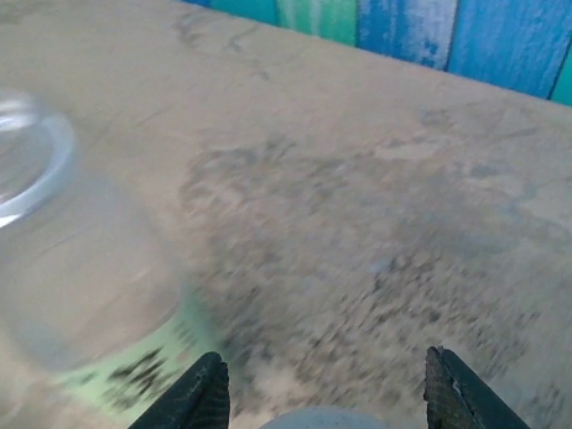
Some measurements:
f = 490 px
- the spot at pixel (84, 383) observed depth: 18.4 cm
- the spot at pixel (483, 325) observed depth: 28.4 cm
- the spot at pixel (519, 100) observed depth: 39.5 cm
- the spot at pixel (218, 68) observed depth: 47.0 cm
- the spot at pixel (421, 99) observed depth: 41.0 cm
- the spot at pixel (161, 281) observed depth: 33.4 cm
